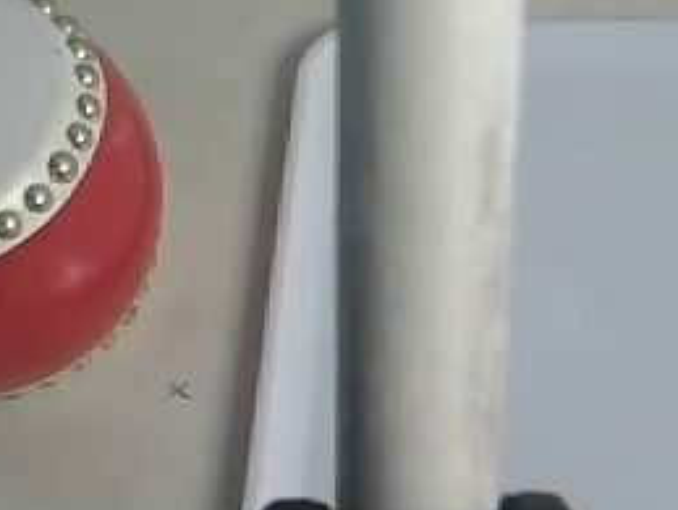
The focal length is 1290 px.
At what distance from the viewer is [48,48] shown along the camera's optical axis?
429 mm

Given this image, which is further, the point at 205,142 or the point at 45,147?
the point at 205,142

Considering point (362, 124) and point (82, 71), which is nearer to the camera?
point (362, 124)

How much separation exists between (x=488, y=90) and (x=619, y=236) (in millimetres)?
407

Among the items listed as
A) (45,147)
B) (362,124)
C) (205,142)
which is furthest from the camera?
(205,142)

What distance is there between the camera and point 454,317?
0.099 meters

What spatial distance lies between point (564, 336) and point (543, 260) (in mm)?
33

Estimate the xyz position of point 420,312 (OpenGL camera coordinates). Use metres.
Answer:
(0.006, -0.004, -0.099)

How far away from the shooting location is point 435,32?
91mm

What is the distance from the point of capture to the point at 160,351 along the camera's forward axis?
487mm

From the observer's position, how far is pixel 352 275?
0.332 ft

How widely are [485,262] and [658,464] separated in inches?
14.34

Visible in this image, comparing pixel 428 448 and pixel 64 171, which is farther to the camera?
pixel 64 171

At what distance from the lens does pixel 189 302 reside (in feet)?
1.629

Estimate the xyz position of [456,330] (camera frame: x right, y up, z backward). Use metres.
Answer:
(0.009, -0.006, -0.099)

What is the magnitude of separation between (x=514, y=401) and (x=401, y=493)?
36.2 centimetres

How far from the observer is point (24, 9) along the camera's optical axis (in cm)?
43.9

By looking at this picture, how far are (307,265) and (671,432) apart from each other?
0.486 feet

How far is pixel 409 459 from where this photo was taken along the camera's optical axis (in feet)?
0.336

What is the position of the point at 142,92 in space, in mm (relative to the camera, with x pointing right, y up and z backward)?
(-83, 69, -549)

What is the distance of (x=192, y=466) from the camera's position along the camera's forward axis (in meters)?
0.462

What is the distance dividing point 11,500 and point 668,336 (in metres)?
0.242

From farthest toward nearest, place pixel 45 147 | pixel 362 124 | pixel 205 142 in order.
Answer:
pixel 205 142
pixel 45 147
pixel 362 124
